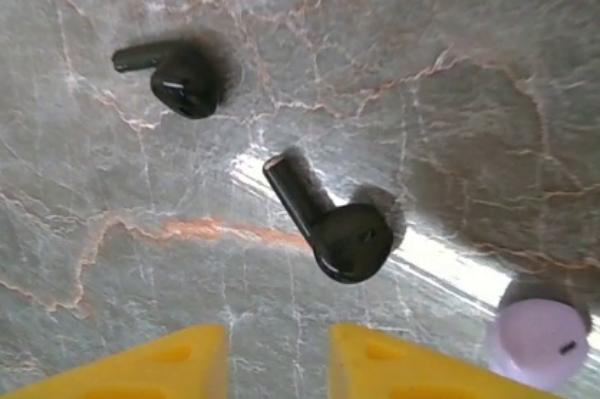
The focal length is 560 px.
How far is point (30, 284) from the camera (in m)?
0.197
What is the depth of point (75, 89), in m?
0.158
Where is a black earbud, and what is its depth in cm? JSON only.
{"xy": [185, 78], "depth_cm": 12.4}
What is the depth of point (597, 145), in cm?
9.3
